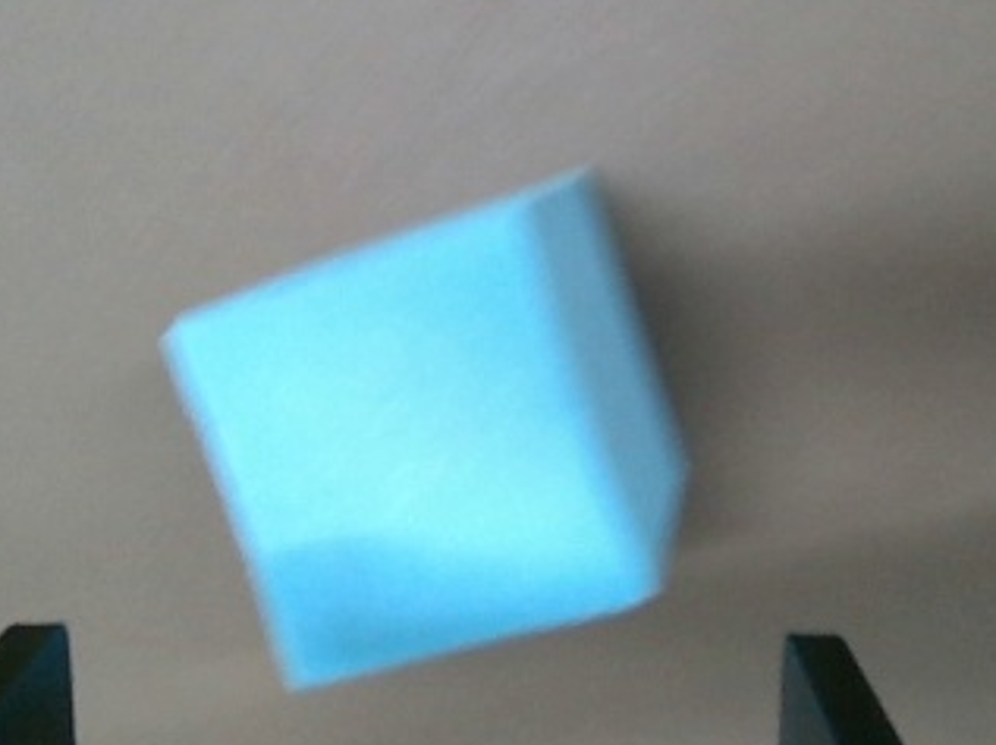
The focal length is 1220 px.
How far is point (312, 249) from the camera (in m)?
0.242
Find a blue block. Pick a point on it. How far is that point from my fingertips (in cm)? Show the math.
Where the fingertips would meet: pixel (436, 658), depth ~ 16.4 cm
Blue block: pixel (428, 413), depth ~ 17.1 cm
Ahead = object depth - fingertip depth = 17.1 - 16.4 = 0.7 cm
Right of the fingertips ~ -0.2 cm
Down from the fingertips ~ -3.2 cm
Total distance = sqrt(ahead**2 + right**2 + down**2) = sqrt(0.7**2 + (-0.2)**2 + (-3.2)**2) = 3.3 cm
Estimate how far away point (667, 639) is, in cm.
23.7
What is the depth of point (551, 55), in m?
0.229
